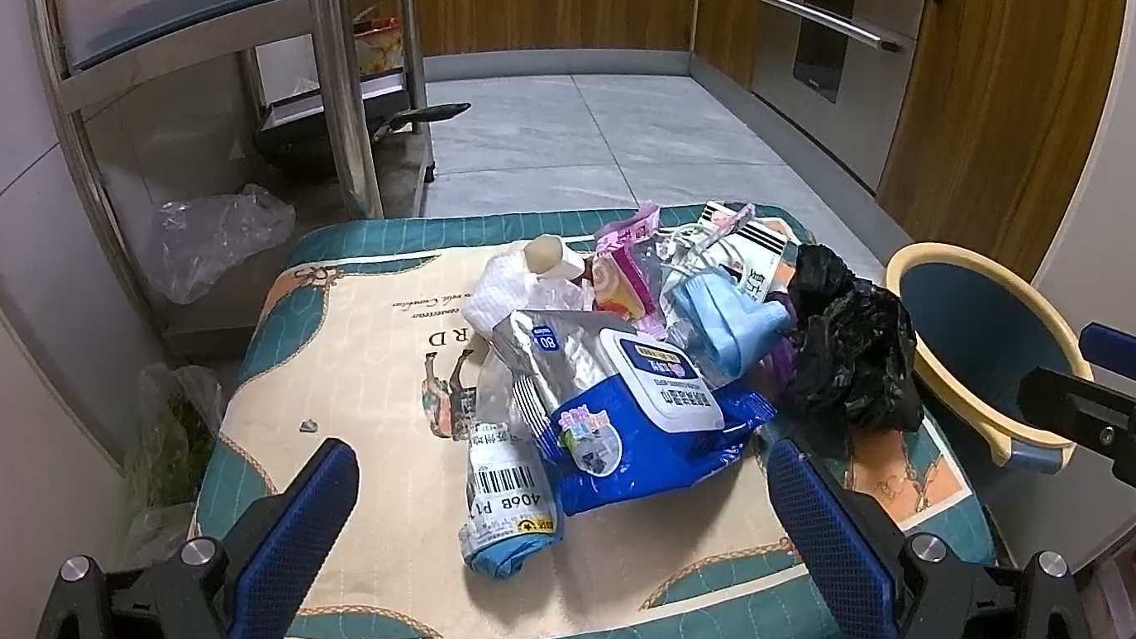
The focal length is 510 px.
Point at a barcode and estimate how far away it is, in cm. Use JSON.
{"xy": [507, 479], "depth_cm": 23.0}
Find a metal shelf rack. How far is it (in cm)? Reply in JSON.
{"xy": [226, 319], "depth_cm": 54.3}
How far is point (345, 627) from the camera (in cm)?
20.0
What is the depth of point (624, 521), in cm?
25.6
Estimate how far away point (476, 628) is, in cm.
20.7
